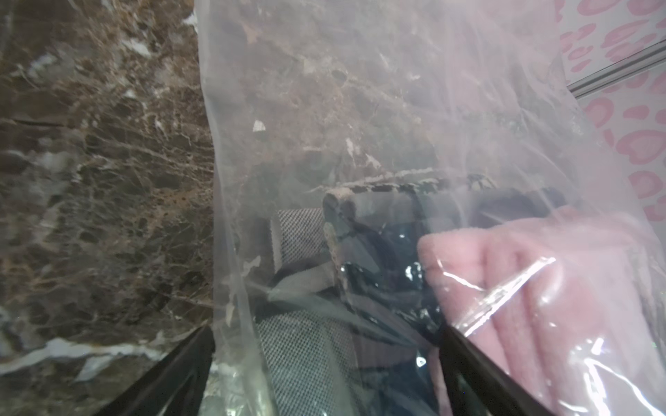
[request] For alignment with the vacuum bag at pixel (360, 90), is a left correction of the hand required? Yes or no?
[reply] no
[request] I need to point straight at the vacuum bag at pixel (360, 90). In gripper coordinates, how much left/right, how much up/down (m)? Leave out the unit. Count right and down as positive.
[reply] [0.036, -0.080]
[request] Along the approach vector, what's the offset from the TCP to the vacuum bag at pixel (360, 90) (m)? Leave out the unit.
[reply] 0.203
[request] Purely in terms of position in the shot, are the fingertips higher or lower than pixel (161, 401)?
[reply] higher
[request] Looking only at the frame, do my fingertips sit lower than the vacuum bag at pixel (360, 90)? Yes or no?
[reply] yes
